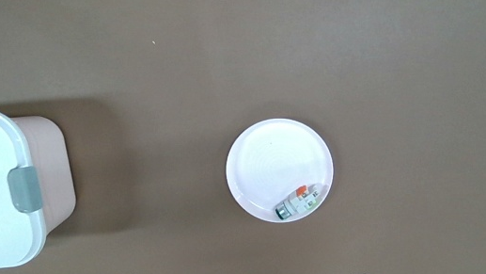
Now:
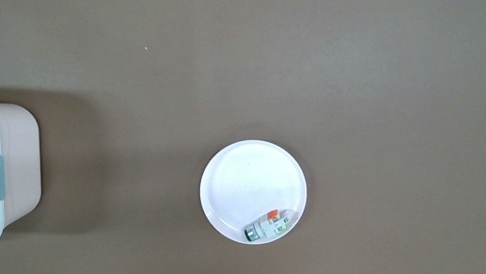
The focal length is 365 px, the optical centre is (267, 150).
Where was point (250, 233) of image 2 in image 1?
[281, 212]
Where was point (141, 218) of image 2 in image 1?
[173, 210]
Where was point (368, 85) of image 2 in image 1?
[383, 46]
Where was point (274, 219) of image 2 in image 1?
[303, 195]
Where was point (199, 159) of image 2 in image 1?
[222, 145]
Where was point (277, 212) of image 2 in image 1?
[306, 187]
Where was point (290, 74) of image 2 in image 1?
[300, 47]
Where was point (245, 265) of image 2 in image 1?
[281, 243]
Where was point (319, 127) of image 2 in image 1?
[337, 97]
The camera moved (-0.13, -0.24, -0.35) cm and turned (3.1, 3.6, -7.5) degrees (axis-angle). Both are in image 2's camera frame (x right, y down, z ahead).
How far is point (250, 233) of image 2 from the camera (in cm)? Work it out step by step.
Same point in image 1: (281, 212)
Lens distortion: small
Without the rotation = (281, 212) rotated by (-3.1, -3.6, 7.5) degrees = (249, 232)
Parallax in x = 249 - 250 = -1 px, too small to triangulate
Depth by eye ≈ 62.7 cm
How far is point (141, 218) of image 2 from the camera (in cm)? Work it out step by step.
Same point in image 1: (173, 210)
Lens distortion: small
Without the rotation = (173, 210) rotated by (-3.1, -3.6, 7.5) degrees = (139, 217)
Parallax in x = 139 - 141 = -2 px, too small to triangulate
Depth by eye ≈ 65.4 cm
